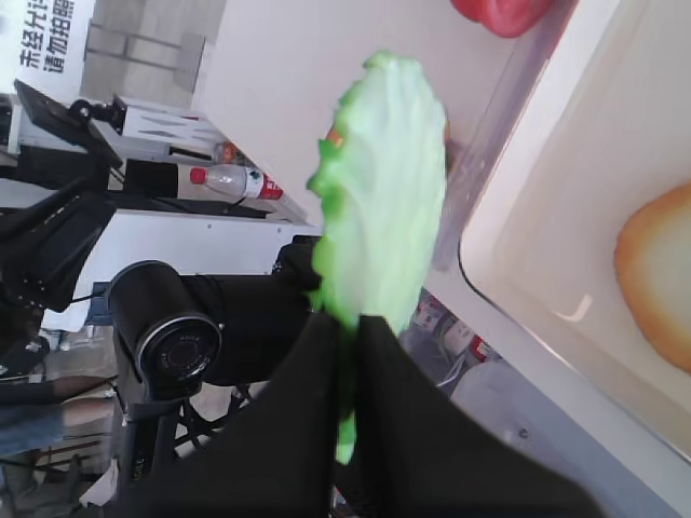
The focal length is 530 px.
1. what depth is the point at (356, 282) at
around 12.4 centimeters
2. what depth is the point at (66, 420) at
around 306.5 centimeters
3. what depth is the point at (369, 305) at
around 12.7 centimeters
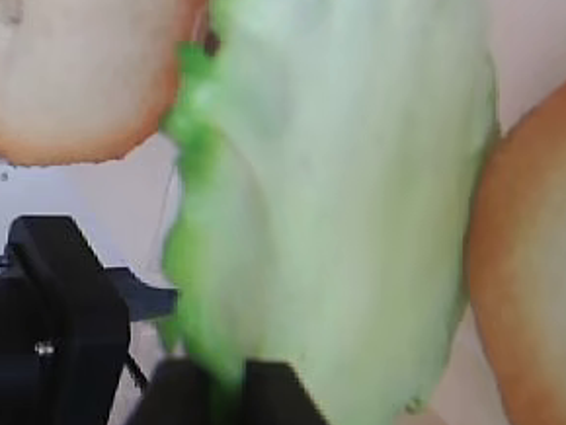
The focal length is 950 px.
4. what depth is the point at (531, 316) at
around 18.4 centimeters
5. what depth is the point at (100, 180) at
around 40.1 centimeters
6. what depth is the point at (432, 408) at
around 23.2 centimeters
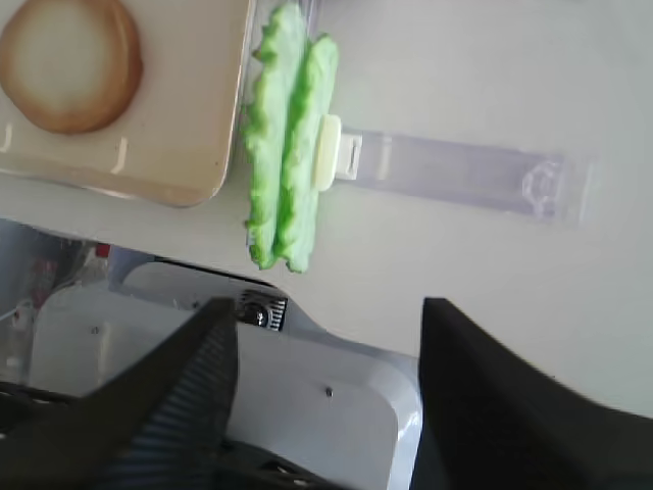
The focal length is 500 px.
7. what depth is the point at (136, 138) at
around 32.6 centimeters
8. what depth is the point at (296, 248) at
around 22.4 centimeters
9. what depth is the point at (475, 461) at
around 8.4 centimeters
